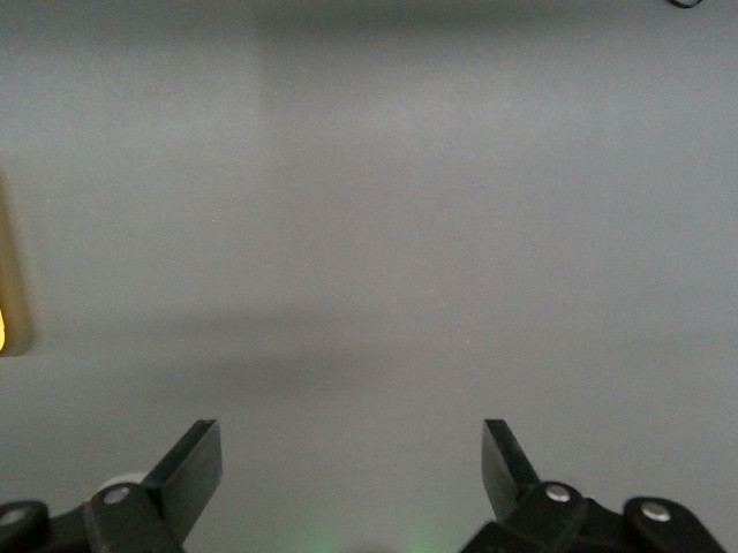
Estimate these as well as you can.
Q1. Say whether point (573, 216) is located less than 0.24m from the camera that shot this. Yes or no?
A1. No

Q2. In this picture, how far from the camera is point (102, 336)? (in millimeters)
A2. About 593mm from the camera.

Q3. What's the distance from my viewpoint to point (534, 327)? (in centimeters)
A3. 59.7cm or so.

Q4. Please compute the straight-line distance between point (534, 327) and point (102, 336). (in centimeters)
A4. They're about 57.9cm apart.

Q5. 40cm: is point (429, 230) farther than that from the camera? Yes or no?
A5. Yes

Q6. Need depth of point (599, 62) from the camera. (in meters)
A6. The camera is 0.528m from point (599, 62).

